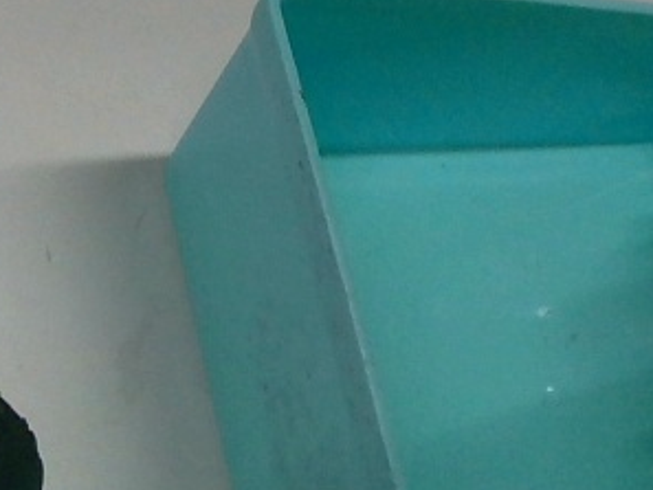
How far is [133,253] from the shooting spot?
11.38 inches

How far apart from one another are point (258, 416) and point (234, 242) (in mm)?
50

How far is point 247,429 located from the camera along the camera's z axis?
26.1cm

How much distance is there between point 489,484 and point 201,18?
8.10 inches

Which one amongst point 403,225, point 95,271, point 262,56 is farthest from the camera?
point 403,225

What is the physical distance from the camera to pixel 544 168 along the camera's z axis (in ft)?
1.333

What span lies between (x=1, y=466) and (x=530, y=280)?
1.023ft

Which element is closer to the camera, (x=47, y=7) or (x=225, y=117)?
(x=225, y=117)

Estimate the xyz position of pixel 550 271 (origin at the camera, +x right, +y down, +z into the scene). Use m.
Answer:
(0.097, 0.012, 0.385)

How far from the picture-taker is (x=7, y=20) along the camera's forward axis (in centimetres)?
29.7

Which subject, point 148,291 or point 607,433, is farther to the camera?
point 607,433

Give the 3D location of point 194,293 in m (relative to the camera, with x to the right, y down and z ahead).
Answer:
(-0.042, 0.016, 0.288)

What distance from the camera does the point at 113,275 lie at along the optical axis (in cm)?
28.3

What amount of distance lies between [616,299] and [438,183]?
4.16 inches

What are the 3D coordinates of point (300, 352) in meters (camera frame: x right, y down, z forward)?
(-0.007, 0.027, 0.223)

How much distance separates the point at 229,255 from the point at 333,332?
0.063 meters

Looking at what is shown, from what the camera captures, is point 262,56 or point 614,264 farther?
point 614,264

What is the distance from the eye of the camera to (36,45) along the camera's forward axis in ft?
0.982

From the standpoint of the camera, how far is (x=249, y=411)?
0.845ft

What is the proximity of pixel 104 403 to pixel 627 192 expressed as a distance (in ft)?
0.914

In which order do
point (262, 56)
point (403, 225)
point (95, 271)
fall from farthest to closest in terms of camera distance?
point (403, 225) → point (95, 271) → point (262, 56)

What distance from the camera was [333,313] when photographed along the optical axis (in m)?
0.204

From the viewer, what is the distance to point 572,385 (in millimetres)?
370
